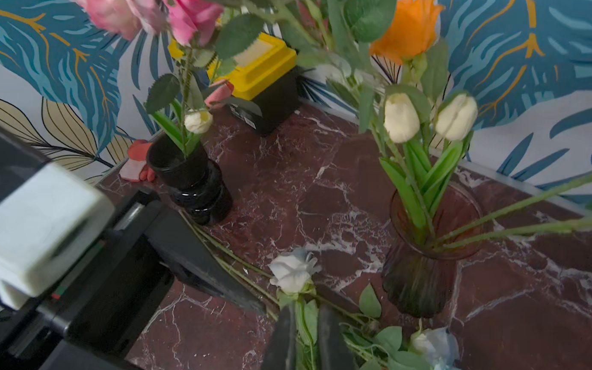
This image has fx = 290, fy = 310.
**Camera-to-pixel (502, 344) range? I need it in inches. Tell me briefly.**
I'd estimate 16.7 in.

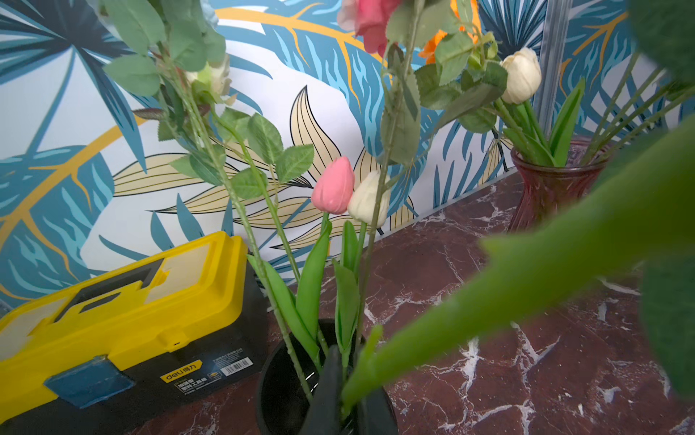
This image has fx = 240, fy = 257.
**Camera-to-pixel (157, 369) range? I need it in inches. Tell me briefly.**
I'd estimate 12.5 in.

